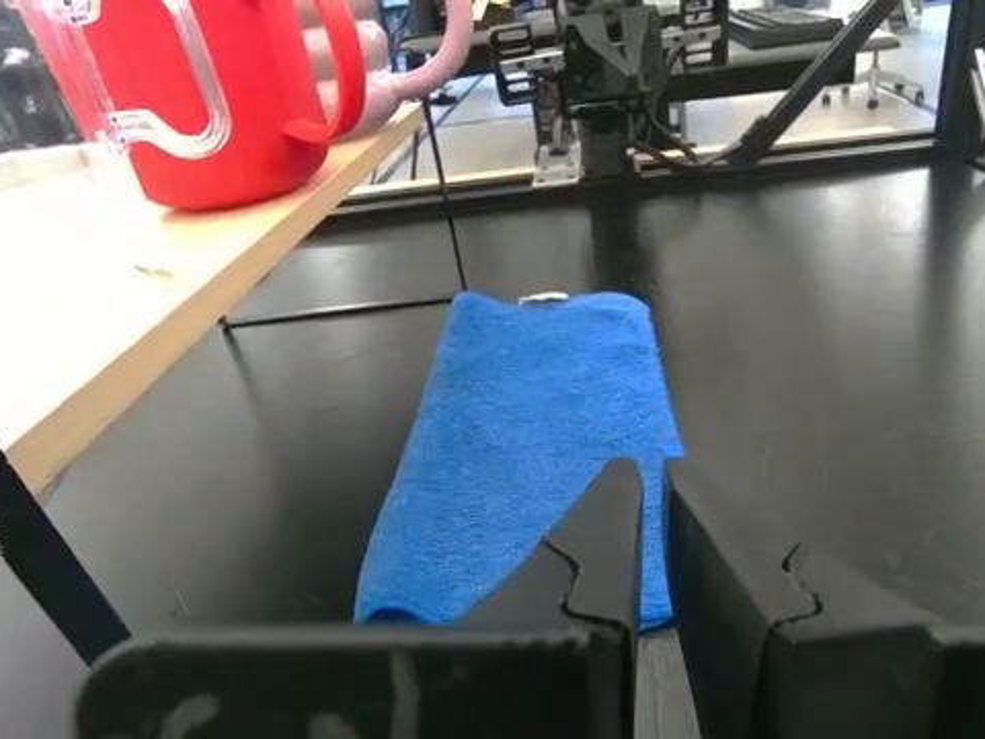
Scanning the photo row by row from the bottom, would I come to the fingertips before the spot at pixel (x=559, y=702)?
Nope.

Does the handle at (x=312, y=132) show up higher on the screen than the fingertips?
Yep.

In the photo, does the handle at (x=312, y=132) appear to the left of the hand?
yep

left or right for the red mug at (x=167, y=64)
For the red mug at (x=167, y=64), it's left.

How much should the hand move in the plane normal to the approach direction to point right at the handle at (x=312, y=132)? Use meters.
Move the gripper 0.12 meters to the left and 0.06 meters up.

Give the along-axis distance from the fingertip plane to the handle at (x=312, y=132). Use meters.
0.18 meters or so.

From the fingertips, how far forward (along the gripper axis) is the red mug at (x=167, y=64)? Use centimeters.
About 9 centimeters.

